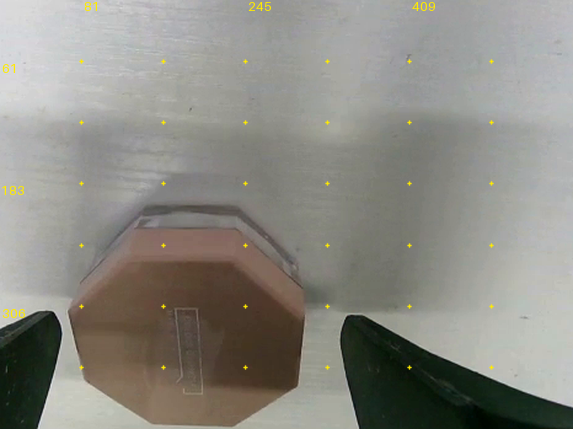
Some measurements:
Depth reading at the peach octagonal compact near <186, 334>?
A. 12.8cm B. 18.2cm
A
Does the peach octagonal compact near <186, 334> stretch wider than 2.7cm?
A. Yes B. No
A
